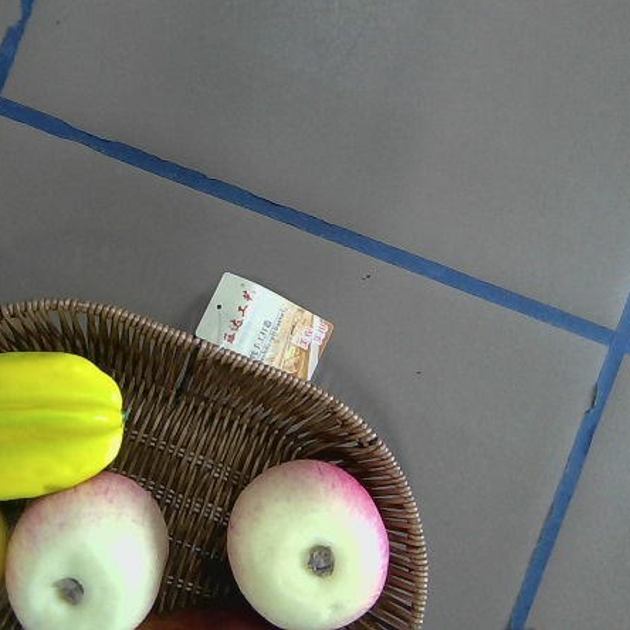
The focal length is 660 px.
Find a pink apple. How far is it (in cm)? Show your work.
Position in the image: (308, 541)
Endpoints: (227, 544), (388, 544)
Apparent size = 388 − 227 = 161 px
True size ≈ 7.8 cm
Depth = focal length × true size ÷ apparent size = 660 × 7.8 ÷ 161 = 32.0 cm
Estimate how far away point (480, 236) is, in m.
0.39
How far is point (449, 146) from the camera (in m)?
0.39
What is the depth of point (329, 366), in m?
0.39
